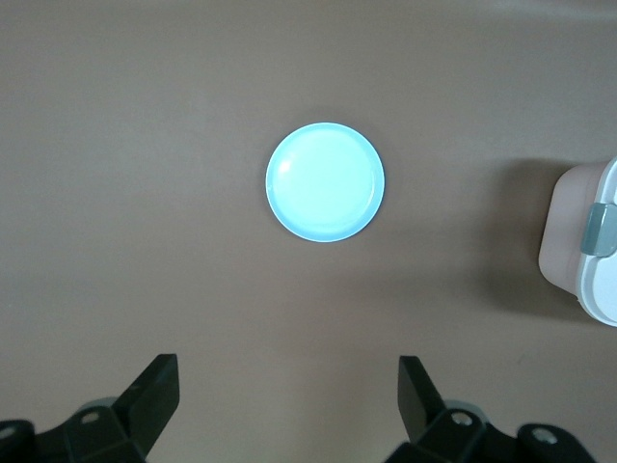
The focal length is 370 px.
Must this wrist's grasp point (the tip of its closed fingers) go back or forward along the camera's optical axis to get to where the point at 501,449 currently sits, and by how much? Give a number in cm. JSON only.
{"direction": "back", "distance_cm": 6.6}

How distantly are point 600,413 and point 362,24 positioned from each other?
774mm

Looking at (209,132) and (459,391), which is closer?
(209,132)

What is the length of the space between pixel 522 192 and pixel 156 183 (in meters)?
0.59

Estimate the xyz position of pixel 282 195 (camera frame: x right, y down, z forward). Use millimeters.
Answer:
(-46, -65, 600)

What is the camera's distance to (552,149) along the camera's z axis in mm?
596

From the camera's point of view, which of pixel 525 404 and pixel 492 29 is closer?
pixel 492 29

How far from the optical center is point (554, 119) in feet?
1.93

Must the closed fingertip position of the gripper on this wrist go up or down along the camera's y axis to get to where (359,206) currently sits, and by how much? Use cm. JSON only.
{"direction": "up", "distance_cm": 10.8}

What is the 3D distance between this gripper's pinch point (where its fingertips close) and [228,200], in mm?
477

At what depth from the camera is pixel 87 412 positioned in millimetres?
111

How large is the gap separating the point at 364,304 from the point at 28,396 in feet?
2.01

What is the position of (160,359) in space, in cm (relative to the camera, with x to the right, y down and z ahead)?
(-6.0, 4.9, 14.6)

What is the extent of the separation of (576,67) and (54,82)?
0.82 m

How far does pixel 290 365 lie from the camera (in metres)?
0.65

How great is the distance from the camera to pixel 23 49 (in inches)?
22.76

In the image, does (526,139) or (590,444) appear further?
(590,444)

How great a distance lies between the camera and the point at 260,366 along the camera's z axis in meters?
0.65

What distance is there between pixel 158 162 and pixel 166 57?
163 millimetres

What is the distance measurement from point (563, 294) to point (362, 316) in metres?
0.34

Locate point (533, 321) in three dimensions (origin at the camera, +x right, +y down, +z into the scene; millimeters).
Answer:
(379, 147, 633)

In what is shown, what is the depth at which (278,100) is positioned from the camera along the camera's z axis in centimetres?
58.7

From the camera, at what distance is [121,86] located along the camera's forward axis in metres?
0.58

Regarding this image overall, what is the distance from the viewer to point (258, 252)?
61.9 centimetres

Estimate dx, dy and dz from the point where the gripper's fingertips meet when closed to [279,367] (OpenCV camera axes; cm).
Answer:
(-4.6, 16.5, 48.2)
